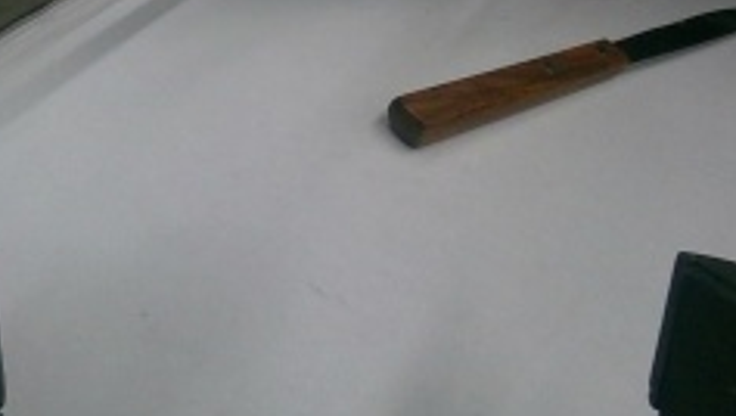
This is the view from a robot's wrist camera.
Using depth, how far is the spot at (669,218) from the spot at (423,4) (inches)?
The distance is about 4.7in.

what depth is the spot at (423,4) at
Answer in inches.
Looks like 10.5in.

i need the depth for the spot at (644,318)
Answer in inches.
The spot at (644,318) sits about 7.1in away.

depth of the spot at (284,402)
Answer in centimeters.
Around 14.2cm.

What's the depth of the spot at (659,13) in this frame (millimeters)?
Close to 300mm.

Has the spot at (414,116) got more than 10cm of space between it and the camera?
Yes

